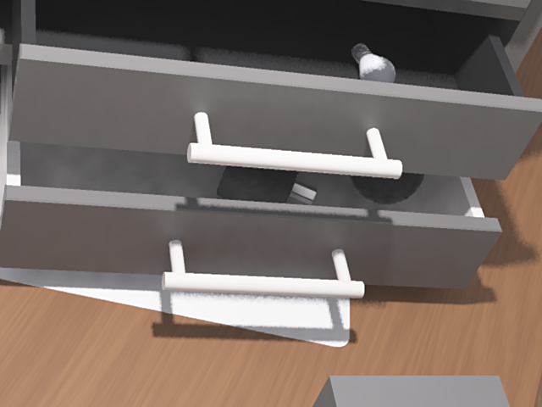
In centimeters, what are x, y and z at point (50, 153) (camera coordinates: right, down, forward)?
(-15.3, -3.4, 75.5)

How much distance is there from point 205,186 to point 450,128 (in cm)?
18.6

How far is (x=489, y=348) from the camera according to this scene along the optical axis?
77.3 centimetres

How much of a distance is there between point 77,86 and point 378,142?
0.185 meters

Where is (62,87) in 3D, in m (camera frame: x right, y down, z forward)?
(-0.117, -0.065, 0.611)

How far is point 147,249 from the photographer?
689 millimetres

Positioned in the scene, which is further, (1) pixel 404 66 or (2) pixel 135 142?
(1) pixel 404 66

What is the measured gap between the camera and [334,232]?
70.5 cm

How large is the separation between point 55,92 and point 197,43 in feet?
0.501

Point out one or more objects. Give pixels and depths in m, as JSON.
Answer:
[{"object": "bulb", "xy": [373, 65], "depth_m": 0.740}]

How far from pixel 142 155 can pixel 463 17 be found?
0.251m

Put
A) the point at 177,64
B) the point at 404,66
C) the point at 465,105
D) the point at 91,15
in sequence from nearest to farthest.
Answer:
1. the point at 177,64
2. the point at 465,105
3. the point at 91,15
4. the point at 404,66

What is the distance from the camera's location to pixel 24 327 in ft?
2.232

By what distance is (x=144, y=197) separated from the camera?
66.4cm

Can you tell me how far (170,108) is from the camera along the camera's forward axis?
2.088 ft

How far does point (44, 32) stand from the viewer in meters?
0.706

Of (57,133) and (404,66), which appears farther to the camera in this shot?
(404,66)

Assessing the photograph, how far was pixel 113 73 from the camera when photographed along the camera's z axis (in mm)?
609
